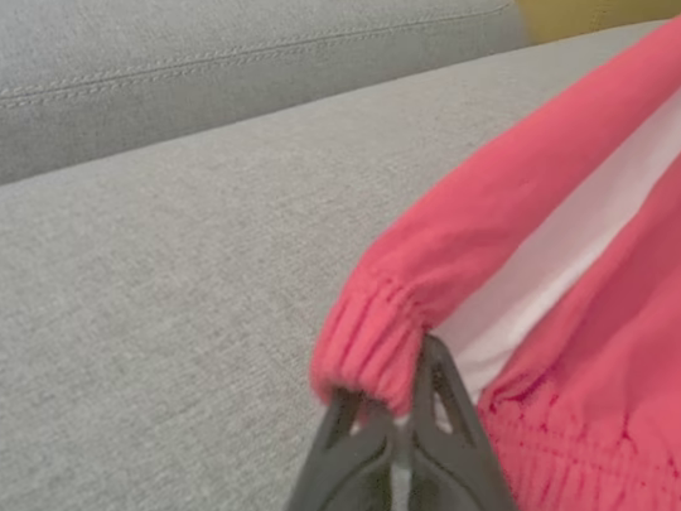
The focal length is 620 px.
### Which object has the greater depth, the surface at (x=109, y=170) or the surface at (x=207, y=276)?
the surface at (x=109, y=170)

### Tell me the distance from the viewpoint to the surface at (x=17, y=125). Round it.
38 cm

### Which has the lower depth value, the surface at (x=225, y=269) or the surface at (x=259, y=64)?
the surface at (x=225, y=269)

### What is the depth value of the surface at (x=46, y=208)? Round it.
24 cm

